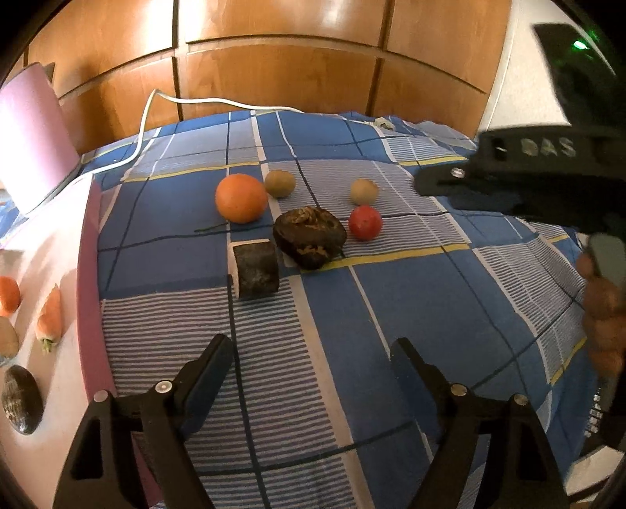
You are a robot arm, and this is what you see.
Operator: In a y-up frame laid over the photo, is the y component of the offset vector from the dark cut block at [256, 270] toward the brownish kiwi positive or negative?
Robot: positive
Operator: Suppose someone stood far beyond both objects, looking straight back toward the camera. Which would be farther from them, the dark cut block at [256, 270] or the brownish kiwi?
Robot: the dark cut block
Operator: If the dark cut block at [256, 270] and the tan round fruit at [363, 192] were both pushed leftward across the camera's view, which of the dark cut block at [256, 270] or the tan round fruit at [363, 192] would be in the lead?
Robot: the dark cut block
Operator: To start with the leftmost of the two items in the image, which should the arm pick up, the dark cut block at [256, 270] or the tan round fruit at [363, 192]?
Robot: the dark cut block
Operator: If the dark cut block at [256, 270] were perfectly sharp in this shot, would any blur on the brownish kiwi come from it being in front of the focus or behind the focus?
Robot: behind the focus
